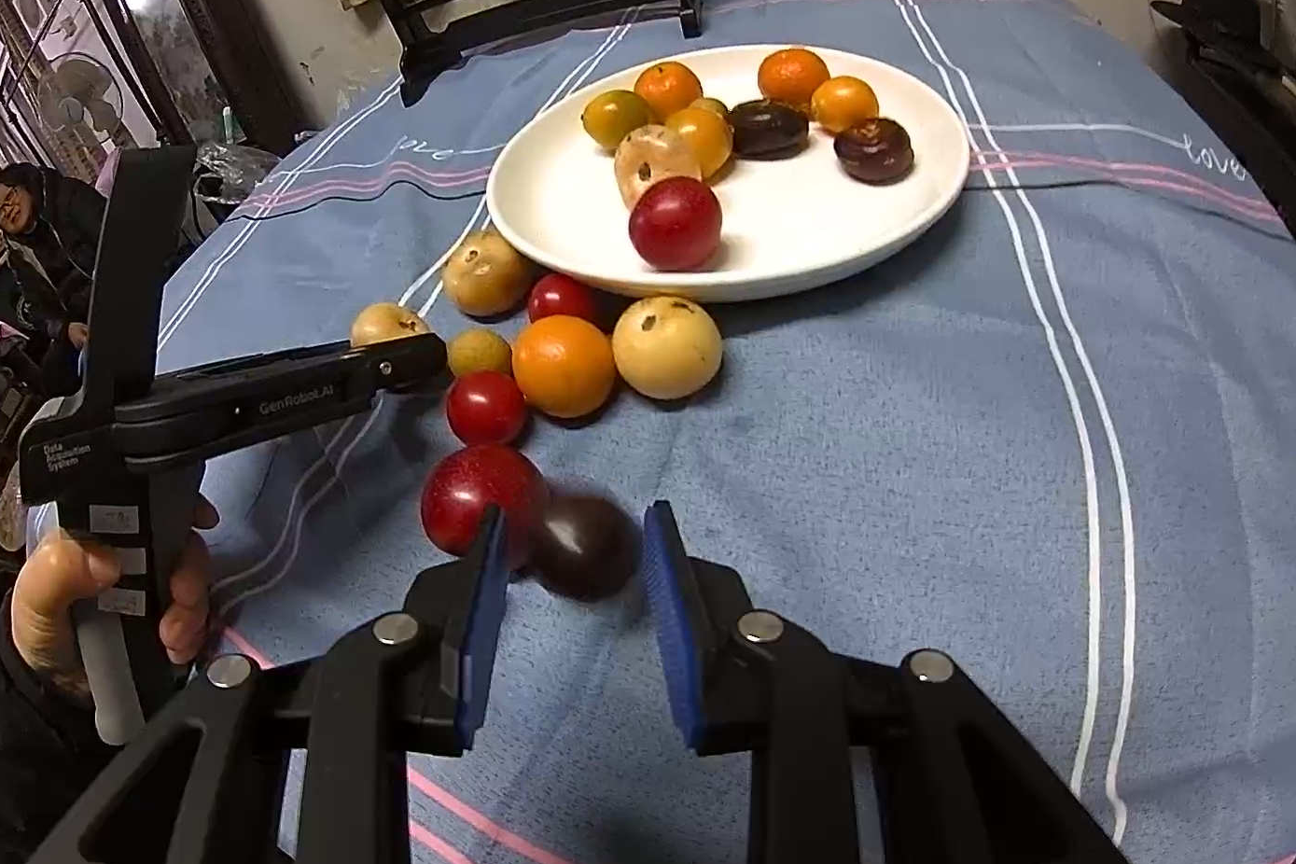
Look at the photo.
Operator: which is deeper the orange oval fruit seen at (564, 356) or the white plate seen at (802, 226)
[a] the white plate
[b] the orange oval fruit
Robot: [a]
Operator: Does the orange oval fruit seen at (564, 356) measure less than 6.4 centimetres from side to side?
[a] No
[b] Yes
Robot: [b]
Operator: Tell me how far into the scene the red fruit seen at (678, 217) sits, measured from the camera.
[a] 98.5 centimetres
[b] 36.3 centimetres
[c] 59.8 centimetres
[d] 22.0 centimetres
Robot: [d]
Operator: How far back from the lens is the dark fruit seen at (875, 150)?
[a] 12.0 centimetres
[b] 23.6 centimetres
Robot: [b]
